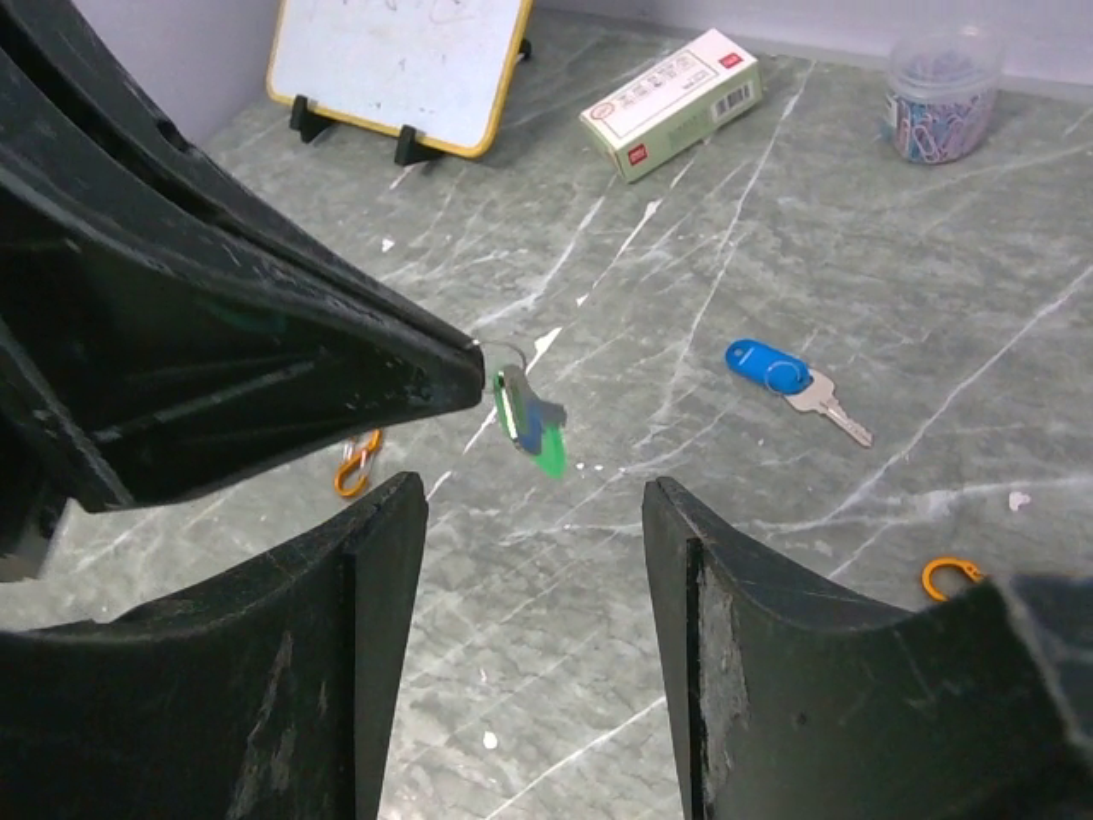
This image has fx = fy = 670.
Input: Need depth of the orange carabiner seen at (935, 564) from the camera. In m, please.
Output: approximately 0.293 meters
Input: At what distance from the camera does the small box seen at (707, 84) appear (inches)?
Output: approximately 17.4 inches
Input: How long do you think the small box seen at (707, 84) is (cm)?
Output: approximately 11.7 centimeters
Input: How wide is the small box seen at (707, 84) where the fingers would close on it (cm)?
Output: approximately 6.0 centimeters
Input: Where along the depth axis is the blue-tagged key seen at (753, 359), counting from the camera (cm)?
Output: approximately 37.0 centimeters
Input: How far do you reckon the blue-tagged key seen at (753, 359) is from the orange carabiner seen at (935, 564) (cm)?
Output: approximately 13.6 centimeters
